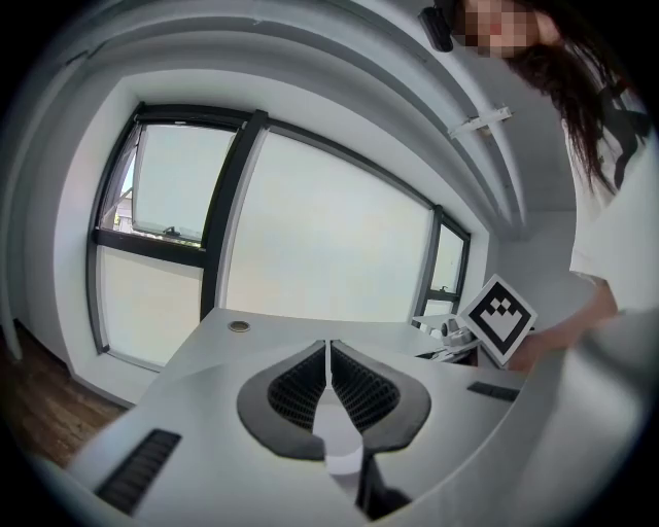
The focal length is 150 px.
The point at x=386, y=284 appears at a camera distance of 47.5in.
The image puts the point at x=377, y=296 at a depth of 46.6in.
The point at x=204, y=194 appears at a camera distance of 27.5in.
Of the two, the point at x=253, y=143 and the point at x=452, y=214, the one nearest the camera is the point at x=253, y=143.
